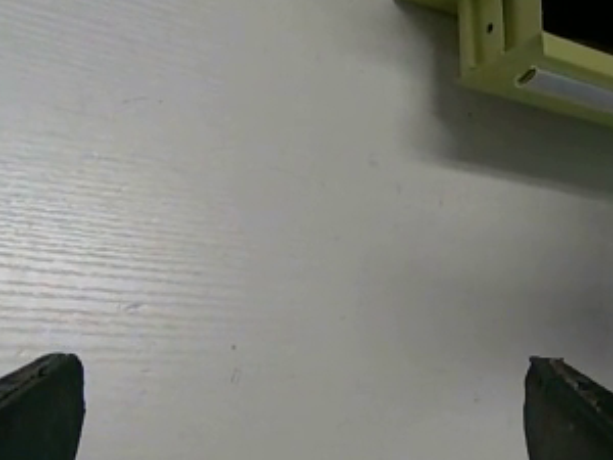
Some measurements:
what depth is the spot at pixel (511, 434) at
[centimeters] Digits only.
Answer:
38.0
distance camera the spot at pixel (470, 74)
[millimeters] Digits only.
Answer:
374
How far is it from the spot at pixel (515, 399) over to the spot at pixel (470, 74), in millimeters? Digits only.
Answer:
157
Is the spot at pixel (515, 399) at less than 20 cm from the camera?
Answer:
No
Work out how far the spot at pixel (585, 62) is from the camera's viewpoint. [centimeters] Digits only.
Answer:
34.4
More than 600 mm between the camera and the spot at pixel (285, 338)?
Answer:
No
